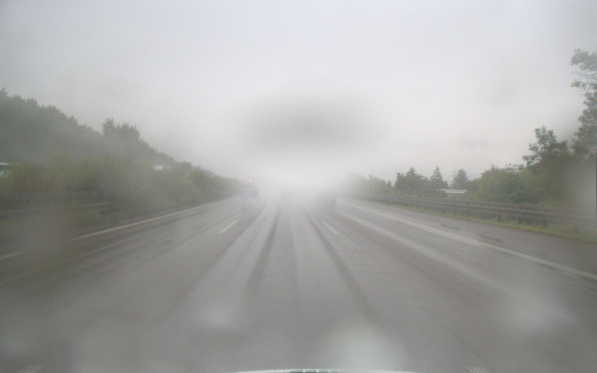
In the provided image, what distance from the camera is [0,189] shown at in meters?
13.0

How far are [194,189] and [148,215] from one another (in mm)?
14197

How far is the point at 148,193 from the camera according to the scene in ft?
82.5

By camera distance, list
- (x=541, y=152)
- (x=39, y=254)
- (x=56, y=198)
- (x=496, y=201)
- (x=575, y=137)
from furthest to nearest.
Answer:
1. (x=575, y=137)
2. (x=541, y=152)
3. (x=496, y=201)
4. (x=56, y=198)
5. (x=39, y=254)

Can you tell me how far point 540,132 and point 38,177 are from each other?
3745 centimetres

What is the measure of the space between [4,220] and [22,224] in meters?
0.85

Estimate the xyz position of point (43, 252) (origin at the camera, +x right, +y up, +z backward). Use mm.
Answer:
(-6103, -1538, -11804)

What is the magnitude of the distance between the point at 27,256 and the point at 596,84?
42.2m

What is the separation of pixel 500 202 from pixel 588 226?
9.20 m

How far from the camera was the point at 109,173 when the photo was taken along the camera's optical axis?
64.1ft

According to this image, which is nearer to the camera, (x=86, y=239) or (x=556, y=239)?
(x=86, y=239)

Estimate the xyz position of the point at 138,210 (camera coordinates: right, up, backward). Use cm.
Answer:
(-727, -114, -2208)

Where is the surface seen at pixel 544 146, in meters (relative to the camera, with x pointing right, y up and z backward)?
(19.41, 2.81, -40.39)

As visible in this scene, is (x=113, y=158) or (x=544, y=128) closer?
(x=113, y=158)

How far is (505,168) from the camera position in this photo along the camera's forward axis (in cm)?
3108

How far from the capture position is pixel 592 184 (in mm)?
22838

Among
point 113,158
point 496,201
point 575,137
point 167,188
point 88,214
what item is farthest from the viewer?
point 575,137

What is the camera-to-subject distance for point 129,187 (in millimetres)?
22990

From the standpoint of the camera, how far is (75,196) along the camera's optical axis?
53.2 feet

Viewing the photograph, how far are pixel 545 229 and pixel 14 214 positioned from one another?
16954 millimetres

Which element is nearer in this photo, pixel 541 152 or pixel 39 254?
pixel 39 254

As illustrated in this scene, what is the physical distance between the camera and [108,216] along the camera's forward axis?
64.0ft

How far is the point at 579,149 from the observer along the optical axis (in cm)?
4214
